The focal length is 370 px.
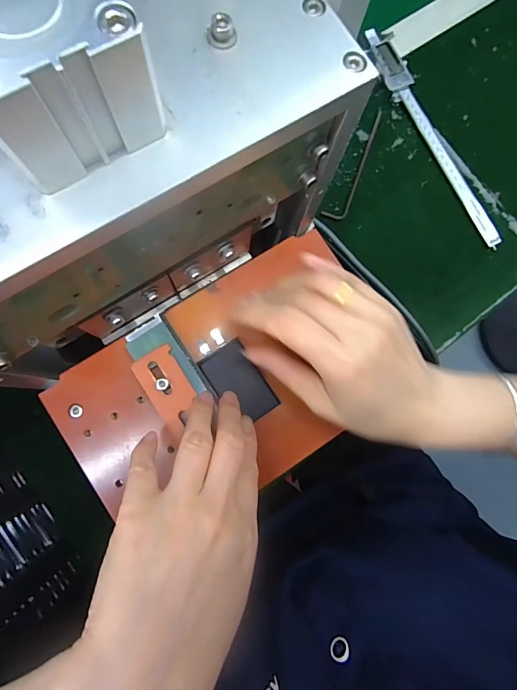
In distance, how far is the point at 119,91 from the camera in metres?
0.115

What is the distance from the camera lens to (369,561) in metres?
0.265

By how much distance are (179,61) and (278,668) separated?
1.014 ft

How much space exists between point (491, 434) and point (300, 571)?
0.163 metres

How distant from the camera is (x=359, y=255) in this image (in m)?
0.408

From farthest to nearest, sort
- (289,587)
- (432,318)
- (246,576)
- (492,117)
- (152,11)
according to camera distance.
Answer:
1. (492,117)
2. (432,318)
3. (289,587)
4. (246,576)
5. (152,11)

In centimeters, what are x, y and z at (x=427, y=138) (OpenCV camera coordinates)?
(19.2, -23.4, 42.4)

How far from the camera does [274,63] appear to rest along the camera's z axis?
151mm

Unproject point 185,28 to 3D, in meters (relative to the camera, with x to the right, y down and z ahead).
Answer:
(-0.029, -0.125, 0.148)

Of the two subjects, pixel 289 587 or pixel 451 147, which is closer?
pixel 289 587

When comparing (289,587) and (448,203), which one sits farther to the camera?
(448,203)

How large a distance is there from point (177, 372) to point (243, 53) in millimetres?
176

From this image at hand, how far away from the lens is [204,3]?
0.492 feet

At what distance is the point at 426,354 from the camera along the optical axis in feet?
1.257

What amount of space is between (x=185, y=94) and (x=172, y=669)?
21.6cm

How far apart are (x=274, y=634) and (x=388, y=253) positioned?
0.359 metres

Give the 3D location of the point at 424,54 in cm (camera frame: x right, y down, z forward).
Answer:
(19.9, -34.8, 44.8)

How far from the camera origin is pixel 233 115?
14.5 cm

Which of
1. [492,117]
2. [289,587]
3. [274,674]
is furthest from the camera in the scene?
[492,117]

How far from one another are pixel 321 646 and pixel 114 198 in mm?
262

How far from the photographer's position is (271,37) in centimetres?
15.3

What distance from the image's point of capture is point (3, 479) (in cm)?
33.1
